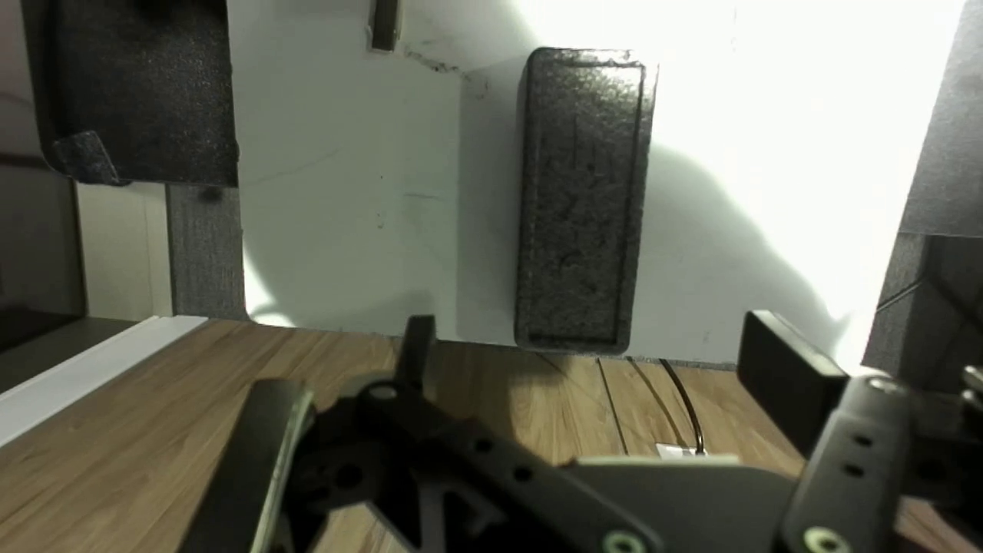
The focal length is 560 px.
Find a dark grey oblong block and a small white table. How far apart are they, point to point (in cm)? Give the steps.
Dark grey oblong block: pixel (581, 200), depth: about 23.6 cm
Small white table: pixel (329, 207), depth: about 26.5 cm
Gap in the image plane: about 11.4 cm
Depth gap = 26.5 - 23.6 = 2.9 cm
Distance = sqrt(gap in the image plane^2 + depth gap^2) = sqrt(11.4^2 + 2.9^2) = 11.8 cm
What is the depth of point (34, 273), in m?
1.32
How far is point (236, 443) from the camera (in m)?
0.10
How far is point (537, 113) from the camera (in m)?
0.23
